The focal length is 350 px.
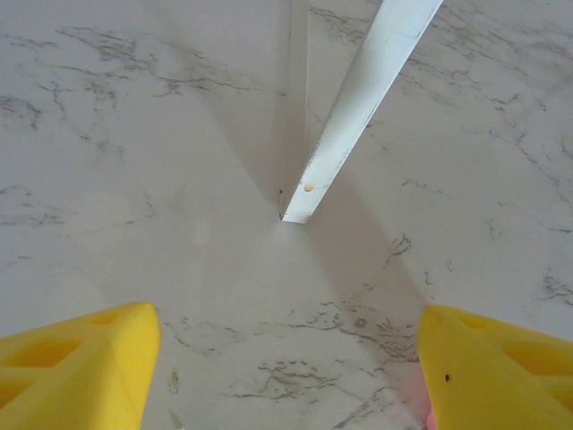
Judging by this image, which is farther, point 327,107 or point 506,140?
point 506,140

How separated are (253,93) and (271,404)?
149 millimetres

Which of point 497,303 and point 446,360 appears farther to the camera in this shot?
point 497,303

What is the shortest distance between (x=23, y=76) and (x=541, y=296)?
0.908 feet

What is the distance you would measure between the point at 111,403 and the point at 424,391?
0.12 meters

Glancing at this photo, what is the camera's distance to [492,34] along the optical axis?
0.867 feet

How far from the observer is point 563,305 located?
17.9cm

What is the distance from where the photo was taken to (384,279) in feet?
0.53

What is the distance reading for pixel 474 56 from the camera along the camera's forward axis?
9.74 inches

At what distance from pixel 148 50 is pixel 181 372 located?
0.16 meters

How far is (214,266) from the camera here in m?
0.15

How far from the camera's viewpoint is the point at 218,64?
0.631 ft

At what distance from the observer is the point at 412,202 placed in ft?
0.60

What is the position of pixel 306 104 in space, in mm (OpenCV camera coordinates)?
(12, -60, 194)

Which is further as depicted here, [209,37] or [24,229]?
[209,37]

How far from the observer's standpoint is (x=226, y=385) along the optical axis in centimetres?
13.1

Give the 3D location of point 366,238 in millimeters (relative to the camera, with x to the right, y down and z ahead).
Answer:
(39, 12, 169)
